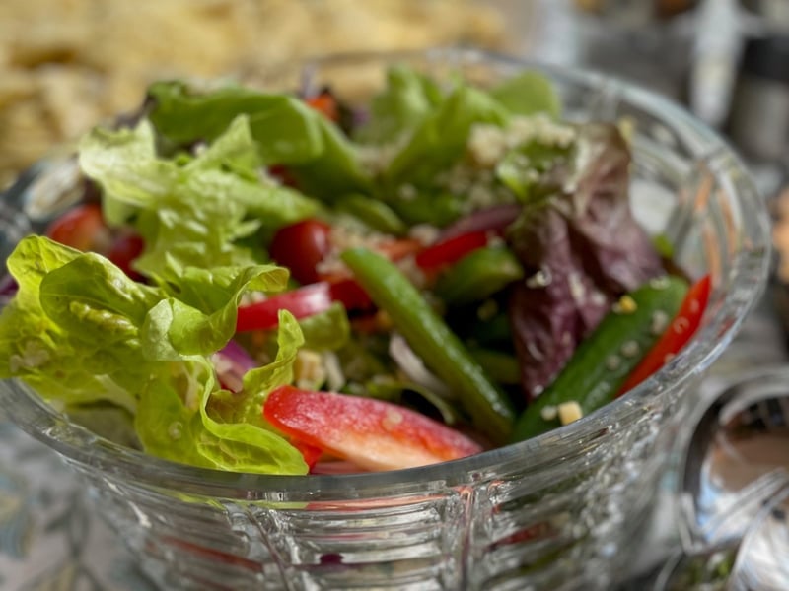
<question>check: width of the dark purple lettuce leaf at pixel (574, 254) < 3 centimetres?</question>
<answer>No</answer>
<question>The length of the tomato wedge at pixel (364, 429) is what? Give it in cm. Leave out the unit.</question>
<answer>5.7</answer>
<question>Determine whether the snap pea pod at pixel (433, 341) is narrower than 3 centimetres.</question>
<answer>Yes</answer>
